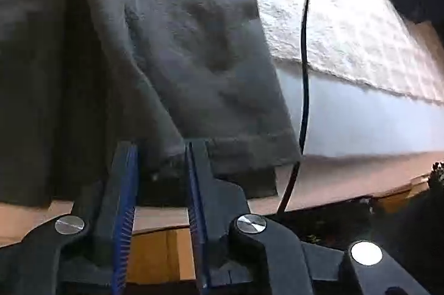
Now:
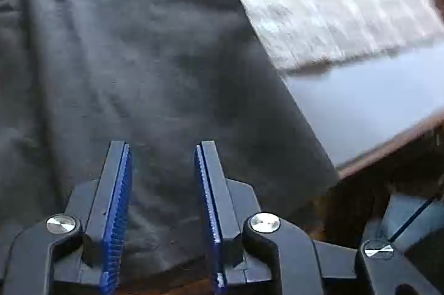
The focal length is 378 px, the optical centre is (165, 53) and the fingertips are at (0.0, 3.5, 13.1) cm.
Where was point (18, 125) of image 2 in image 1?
[36, 2]
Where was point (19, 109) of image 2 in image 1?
out of view
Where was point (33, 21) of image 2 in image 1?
out of view
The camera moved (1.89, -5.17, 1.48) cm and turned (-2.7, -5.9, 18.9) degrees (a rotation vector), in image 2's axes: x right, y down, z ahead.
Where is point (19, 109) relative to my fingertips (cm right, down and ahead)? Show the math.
In image 1: out of view, so can't triangulate
Estimated depth ≈ 18.1 cm
Right of the camera ≈ -7.4 cm
Down from the camera ≈ 2.9 cm
Offset = (right, down, depth) - fingertips = (-7.4, 2.9, 18.1) - (0.0, 3.5, 13.1) = (-7.4, -0.6, 5.0) cm
Between the fingers? no
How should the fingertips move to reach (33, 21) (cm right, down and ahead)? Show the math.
In image 1: out of view, so can't triangulate
Estimated depth ≈ 20.7 cm
Right of the camera ≈ -7.5 cm
Down from the camera ≈ -1.8 cm
Offset = (right, down, depth) - fingertips = (-7.5, -1.8, 20.7) - (0.0, 3.5, 13.1) = (-7.5, -5.3, 7.6) cm
Between the fingers? no
